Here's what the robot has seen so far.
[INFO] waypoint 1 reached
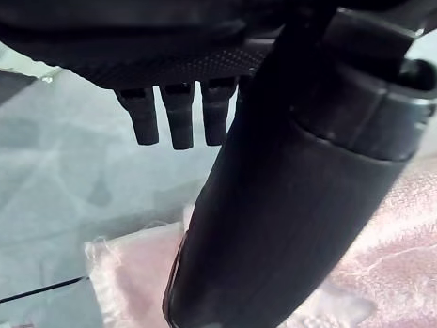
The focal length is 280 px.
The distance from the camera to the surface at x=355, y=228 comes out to 2.5 in.
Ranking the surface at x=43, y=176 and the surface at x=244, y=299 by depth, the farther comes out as the surface at x=43, y=176.
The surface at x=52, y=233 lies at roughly 13.6 in from the camera.
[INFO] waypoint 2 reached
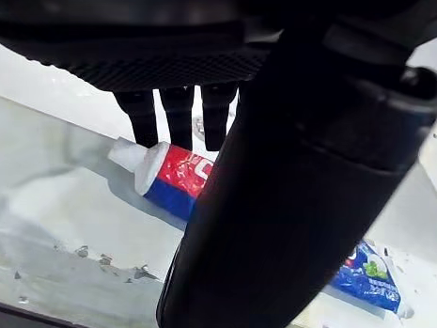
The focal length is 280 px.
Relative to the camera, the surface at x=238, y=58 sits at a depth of 2.7 in.
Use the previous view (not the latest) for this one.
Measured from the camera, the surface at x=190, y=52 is 2.6 in away.
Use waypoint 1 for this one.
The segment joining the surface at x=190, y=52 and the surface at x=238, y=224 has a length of 1.6 in.
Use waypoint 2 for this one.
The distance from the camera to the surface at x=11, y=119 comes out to 8.3 in.
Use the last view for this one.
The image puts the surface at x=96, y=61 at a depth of 2.6 in.
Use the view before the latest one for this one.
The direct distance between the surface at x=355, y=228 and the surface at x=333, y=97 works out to 1.2 in.
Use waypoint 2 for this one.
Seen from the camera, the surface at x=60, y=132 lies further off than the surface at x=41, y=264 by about 1.3 in.
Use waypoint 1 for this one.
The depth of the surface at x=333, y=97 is 1.8 in.
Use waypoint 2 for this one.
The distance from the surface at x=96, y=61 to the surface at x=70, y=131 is 7.2 in.
